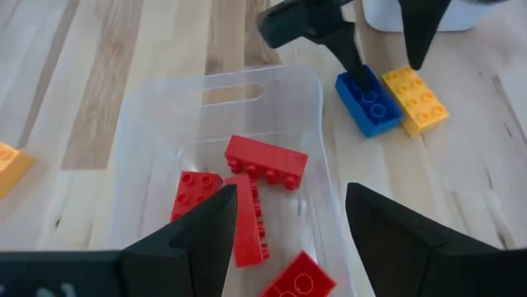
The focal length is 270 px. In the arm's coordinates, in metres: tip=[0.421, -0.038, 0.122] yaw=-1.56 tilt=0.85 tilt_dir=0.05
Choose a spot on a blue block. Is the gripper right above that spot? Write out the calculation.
Blue block: at (374, 110)
Going straight down, the gripper lands at: (288, 243)
Gap right in the picture ≈ 0.081 m
Gap up in the picture ≈ 0.111 m
Picture right, in the arm's axes = (cos(yaw), sin(yaw)) = (cos(-1.56), sin(-1.56)) = (0.011, -1.000)
Picture up, in the arm's axes = (-sin(yaw), cos(yaw)) = (1.000, 0.011)
Move = gap right × picture right + gap up × picture up = 0.081 × (0.011, -1.000) + 0.111 × (1.000, 0.011) = (0.112, -0.080) m
Target = tip + move = (0.421, -0.038) + (0.112, -0.080) = (0.533, -0.118) m
Length of the move = √(0.112² + (-0.080)²) = 0.138 m
Lined up (within 0.02 m)? 0.138 ≥ 0.02, so no
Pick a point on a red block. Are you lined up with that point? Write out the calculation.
Red block: at (257, 157)
Going straight down, the gripper lands at: (288, 243)
Gap right in the picture ≈ -0.023 m
Gap up in the picture ≈ 0.058 m
Picture right, in the arm's axes = (cos(yaw), sin(yaw)) = (cos(-1.56), sin(-1.56)) = (0.011, -1.000)
Picture up, in the arm's axes = (-sin(yaw), cos(yaw)) = (1.000, 0.011)
Move = gap right × picture right + gap up × picture up = -0.023 × (0.011, -1.000) + 0.058 × (1.000, 0.011) = (0.058, 0.024) m
Target = tip + move = (0.421, -0.038) + (0.058, 0.024) = (0.479, -0.014) m
Length of the move = √(0.058² + 0.024²) = 0.063 m
Lined up (within 0.02 m)? 0.063 ≥ 0.02, so no
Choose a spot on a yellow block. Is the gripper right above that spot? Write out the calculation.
Yellow block: at (425, 110)
Going straight down, the gripper lands at: (288, 243)
Gap right in the picture ≈ 0.127 m
Gap up in the picture ≈ 0.109 m
Picture right, in the arm's axes = (cos(yaw), sin(yaw)) = (cos(-1.56), sin(-1.56)) = (0.011, -1.000)
Picture up, in the arm's axes = (-sin(yaw), cos(yaw)) = (1.000, 0.011)
Move = gap right × picture right + gap up × picture up = 0.127 × (0.011, -1.000) + 0.109 × (1.000, 0.011) = (0.110, -0.126) m
Target = tip + move = (0.421, -0.038) + (0.110, -0.126) = (0.531, -0.164) m
Length of the move = √(0.110² + (-0.126)²) = 0.167 m
Lined up (within 0.02 m)? 0.167 ≥ 0.02, so no
